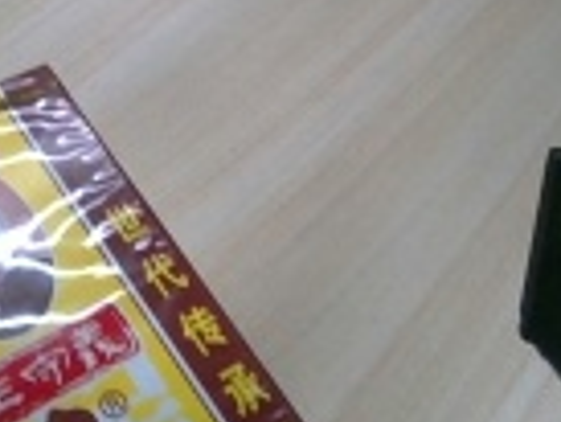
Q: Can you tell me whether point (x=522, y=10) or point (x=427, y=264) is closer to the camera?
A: point (x=427, y=264)
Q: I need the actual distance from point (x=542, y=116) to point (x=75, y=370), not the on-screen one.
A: approx. 13.4 centimeters
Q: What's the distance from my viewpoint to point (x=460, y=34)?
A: approx. 22.6 centimeters
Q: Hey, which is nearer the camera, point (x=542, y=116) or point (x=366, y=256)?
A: point (x=366, y=256)
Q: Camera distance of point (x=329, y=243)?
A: approx. 18.6 centimeters
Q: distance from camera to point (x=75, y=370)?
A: approx. 13.2 centimeters
